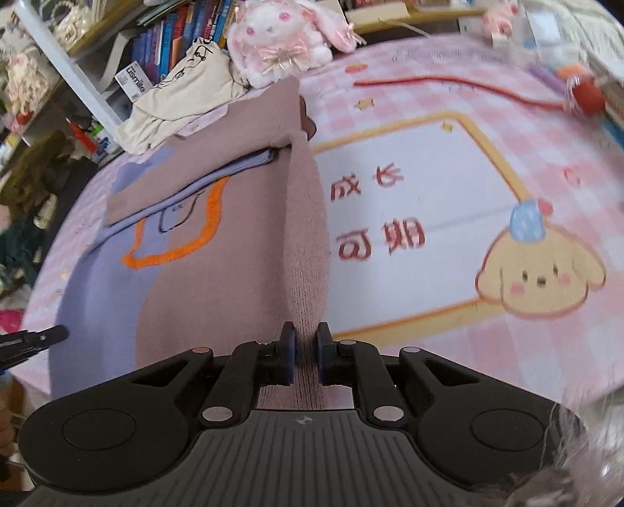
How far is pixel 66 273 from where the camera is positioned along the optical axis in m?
0.397

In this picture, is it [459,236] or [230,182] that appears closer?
[459,236]

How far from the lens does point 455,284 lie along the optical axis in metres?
0.159

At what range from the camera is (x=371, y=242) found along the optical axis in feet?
0.653

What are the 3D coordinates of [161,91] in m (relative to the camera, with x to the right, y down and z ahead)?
(-0.307, -0.368, 0.508)

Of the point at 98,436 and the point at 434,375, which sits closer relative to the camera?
the point at 98,436

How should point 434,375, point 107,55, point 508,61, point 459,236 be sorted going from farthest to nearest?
1. point 107,55
2. point 508,61
3. point 459,236
4. point 434,375

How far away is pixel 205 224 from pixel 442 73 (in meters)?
0.354

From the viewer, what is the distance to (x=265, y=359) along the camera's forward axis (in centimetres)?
9.2

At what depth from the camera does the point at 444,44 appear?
0.355 metres

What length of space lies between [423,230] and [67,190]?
0.851 m

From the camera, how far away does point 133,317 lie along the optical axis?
21.7 centimetres

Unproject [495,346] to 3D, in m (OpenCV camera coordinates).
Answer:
(0.107, 0.048, 0.130)

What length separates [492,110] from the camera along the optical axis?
0.747ft

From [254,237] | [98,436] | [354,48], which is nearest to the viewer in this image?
[98,436]

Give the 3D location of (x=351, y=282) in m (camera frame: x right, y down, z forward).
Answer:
(0.033, 0.015, 0.188)

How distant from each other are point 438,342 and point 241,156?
260 mm

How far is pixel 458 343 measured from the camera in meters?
0.140

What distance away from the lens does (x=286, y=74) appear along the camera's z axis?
1.406 feet

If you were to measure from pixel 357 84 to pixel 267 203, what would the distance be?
249mm

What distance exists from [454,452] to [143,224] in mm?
372

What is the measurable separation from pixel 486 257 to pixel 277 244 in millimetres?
140

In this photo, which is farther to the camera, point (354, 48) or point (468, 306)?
point (354, 48)
